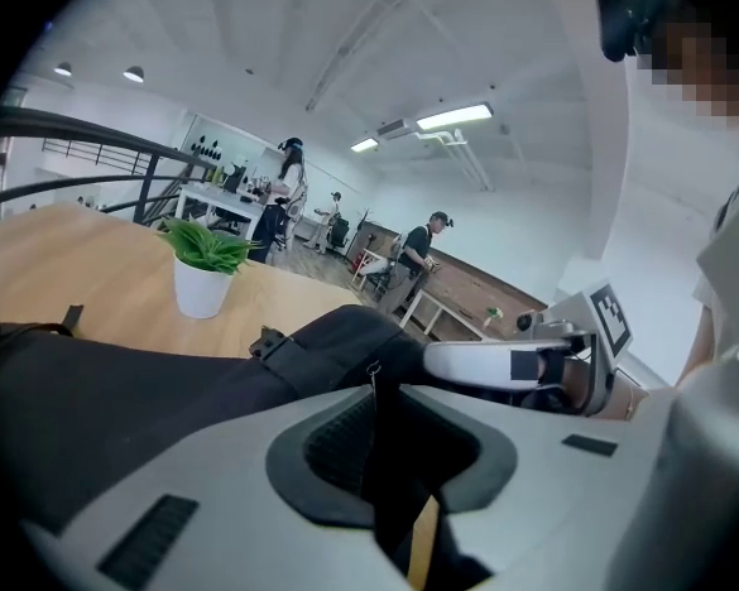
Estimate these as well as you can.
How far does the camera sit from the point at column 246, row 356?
About 10.4 in.
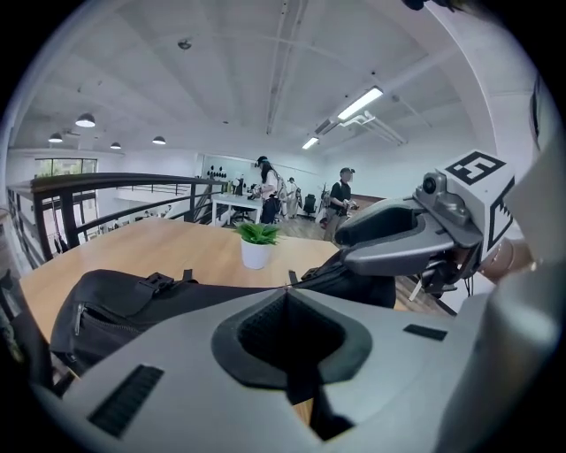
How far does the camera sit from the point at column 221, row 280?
About 13.1 in.
